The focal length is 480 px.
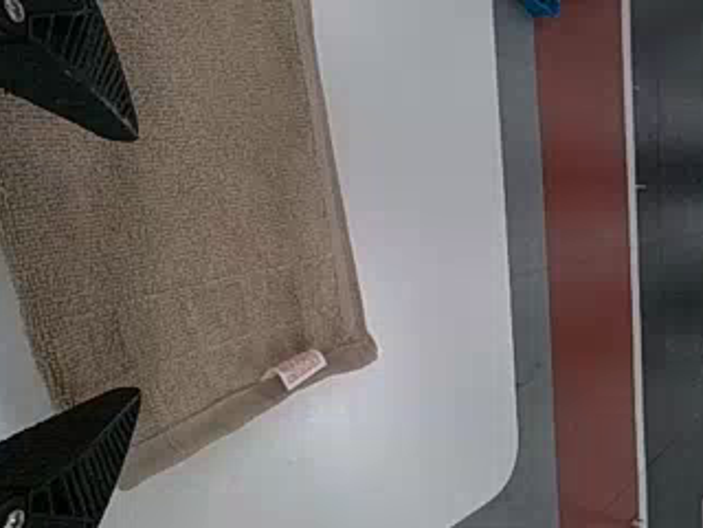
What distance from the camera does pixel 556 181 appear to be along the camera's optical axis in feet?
6.694

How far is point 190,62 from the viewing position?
0.218 meters

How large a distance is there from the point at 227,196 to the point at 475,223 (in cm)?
20.2

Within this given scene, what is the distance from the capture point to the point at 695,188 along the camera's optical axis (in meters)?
3.202

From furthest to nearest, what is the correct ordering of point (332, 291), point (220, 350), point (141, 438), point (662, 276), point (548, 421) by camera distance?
1. point (662, 276)
2. point (548, 421)
3. point (332, 291)
4. point (220, 350)
5. point (141, 438)

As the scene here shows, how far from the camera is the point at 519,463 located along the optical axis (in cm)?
187.3

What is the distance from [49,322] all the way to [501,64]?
6.194 ft

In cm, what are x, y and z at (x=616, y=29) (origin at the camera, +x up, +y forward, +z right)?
(117.2, 242.3, 132.0)

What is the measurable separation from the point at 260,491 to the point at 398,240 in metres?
0.168

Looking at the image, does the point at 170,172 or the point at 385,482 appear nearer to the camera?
the point at 170,172

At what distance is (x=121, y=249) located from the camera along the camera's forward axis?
7.86 inches

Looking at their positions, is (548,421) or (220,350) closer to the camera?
(220,350)

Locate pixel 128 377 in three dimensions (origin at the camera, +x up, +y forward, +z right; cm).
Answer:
(-4.9, 20.2, -9.7)

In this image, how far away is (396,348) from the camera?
31.2 cm

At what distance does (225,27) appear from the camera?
22.8 cm

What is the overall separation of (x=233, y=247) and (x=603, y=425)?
258.1cm

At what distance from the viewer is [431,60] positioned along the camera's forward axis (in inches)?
13.03
